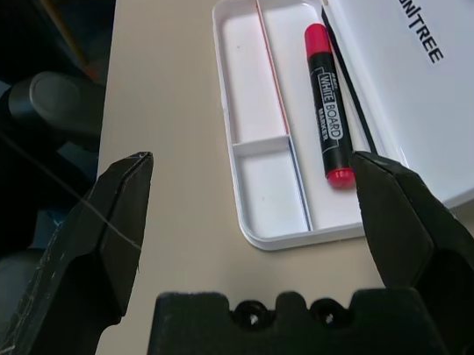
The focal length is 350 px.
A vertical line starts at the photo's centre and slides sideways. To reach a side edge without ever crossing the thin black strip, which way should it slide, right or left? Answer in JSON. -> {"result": "left"}
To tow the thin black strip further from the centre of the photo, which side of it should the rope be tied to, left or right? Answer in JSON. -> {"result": "right"}
